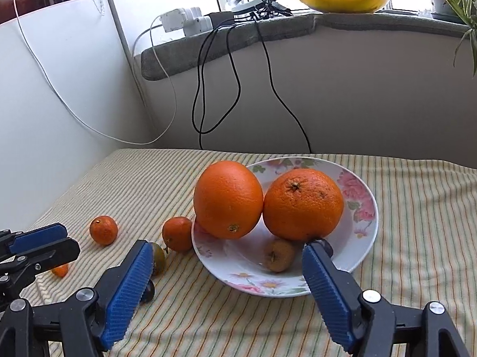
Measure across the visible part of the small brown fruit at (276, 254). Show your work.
True span ~ 2.4 cm
Edges: (266, 252), (294, 259)
Span in pixels = sqrt((294 - 266)**2 + (259 - 252)**2) = 29 px
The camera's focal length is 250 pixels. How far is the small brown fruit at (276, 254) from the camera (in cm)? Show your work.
Distance = focal length * true span / span in pixels = 250 * 2.4 / 29 = 20.7 cm
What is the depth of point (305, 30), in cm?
35.4
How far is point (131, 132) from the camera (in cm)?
61.1
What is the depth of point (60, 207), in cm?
40.4
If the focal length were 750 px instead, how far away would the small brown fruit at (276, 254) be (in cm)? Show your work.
Distance = focal length * true span / span in pixels = 750 * 2.4 / 29 = 62.1 cm
